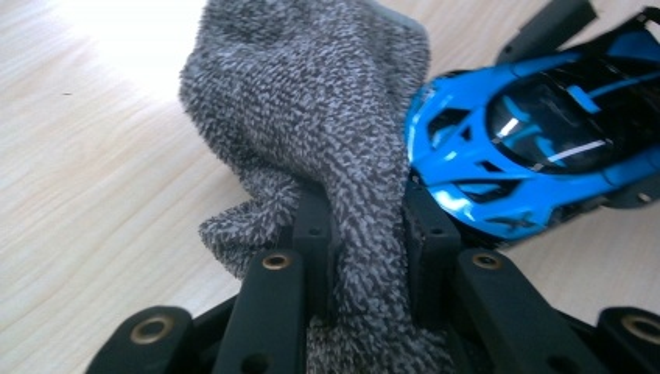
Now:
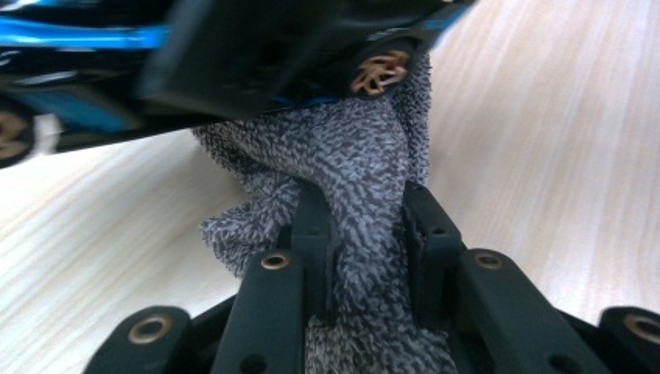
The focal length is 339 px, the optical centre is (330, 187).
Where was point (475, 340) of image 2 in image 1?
on the gripper
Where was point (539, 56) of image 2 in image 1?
out of view
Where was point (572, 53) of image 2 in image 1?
out of view
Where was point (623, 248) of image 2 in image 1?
out of view
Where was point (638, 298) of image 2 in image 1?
out of view
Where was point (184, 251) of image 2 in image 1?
hidden
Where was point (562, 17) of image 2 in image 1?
out of view
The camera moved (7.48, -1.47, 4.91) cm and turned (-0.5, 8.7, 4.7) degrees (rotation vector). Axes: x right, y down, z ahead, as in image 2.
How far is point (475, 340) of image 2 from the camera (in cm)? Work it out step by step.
Match in image 1: it moves with the camera, so can't triangulate
Depth ≈ 6.2 cm
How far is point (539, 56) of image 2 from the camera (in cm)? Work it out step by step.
Match in image 1: out of view, so can't triangulate
Depth ≈ 22.6 cm
